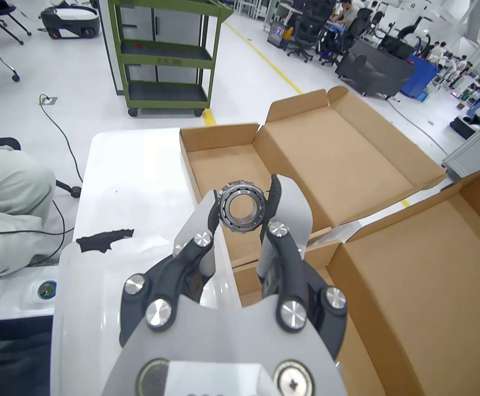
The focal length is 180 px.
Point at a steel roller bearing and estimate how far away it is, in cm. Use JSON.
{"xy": [240, 187], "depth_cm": 12.2}
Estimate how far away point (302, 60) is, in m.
3.057
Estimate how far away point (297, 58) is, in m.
3.072
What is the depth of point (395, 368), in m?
0.218
